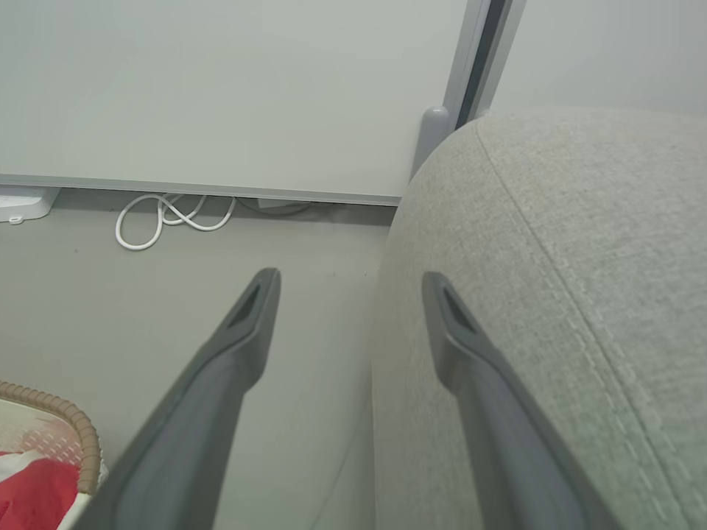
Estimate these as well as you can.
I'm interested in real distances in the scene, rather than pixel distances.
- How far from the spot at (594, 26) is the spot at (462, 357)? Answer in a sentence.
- The distance of the spot at (462, 357) from the spot at (594, 26) is about 58.9 cm.
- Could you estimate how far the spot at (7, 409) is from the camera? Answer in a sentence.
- From the lens, the spot at (7, 409) is about 26.5 cm away.
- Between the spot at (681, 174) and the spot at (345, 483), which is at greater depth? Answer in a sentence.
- Given the spot at (681, 174) and the spot at (345, 483), the farther one from the lens is the spot at (345, 483).
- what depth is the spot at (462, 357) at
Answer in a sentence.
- The depth of the spot at (462, 357) is 7.7 cm.
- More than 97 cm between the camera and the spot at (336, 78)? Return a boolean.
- false
